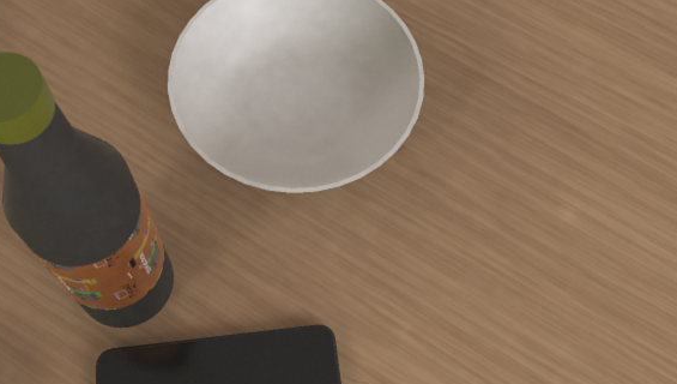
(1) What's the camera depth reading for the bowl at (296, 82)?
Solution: About 56.9 cm.
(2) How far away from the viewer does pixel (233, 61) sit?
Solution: About 56.8 cm.
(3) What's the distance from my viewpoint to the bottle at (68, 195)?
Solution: About 35.1 cm.
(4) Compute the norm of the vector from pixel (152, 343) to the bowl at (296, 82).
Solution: About 20.1 cm.
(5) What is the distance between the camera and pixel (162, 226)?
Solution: About 52.6 cm.
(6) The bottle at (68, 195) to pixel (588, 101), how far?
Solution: About 37.1 cm.
